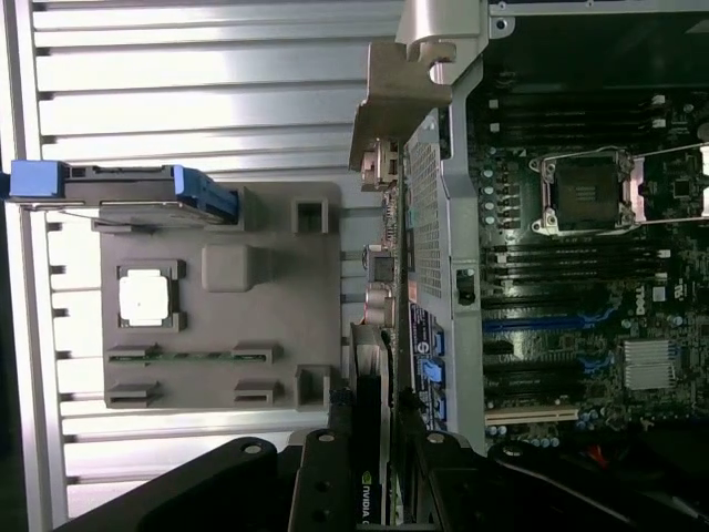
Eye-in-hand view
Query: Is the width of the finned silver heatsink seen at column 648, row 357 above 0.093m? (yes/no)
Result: no
